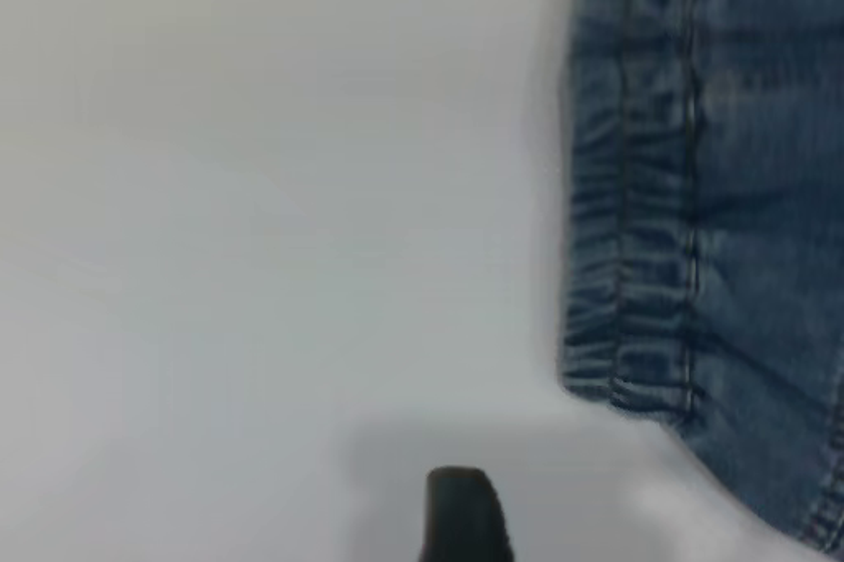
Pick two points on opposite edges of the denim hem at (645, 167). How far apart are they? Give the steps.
Real size ≈ 3.9 cm
Edge pixels: (573, 165), (693, 169)
Apparent size = √((693 - 573)² + (169 - 165)²) = 120 px
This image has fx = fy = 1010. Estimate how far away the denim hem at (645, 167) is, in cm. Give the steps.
Depth = focal length · real size / apparent size = 1010 · 3.9 / 120 = 32.8 cm
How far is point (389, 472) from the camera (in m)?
0.358
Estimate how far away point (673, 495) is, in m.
0.341
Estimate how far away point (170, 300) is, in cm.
38.2
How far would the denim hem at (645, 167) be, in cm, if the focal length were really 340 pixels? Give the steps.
Depth = focal length · real size / apparent size = 340 · 3.9 / 120 = 11.1 cm
